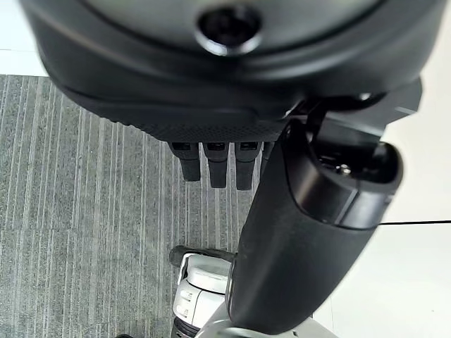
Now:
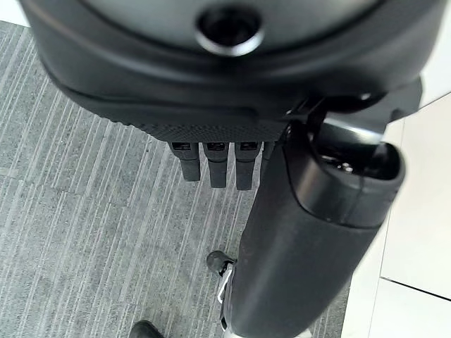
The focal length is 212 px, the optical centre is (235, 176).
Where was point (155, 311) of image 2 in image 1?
[129, 323]
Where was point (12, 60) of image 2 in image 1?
out of view
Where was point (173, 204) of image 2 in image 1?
[120, 213]
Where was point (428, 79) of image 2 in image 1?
hidden
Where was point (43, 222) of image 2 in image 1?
out of view
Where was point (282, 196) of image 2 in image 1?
on the gripper
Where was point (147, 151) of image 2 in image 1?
[79, 167]
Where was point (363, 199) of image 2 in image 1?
moved
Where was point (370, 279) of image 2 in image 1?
hidden
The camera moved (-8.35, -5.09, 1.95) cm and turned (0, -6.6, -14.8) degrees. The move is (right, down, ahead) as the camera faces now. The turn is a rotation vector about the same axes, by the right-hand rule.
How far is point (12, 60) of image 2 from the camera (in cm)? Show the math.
Match in image 1: out of view, so can't triangulate
Depth by eye: about 57.0 cm
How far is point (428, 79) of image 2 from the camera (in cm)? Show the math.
Match in image 1: hidden, so can't triangulate
Depth by eye: about 43.4 cm
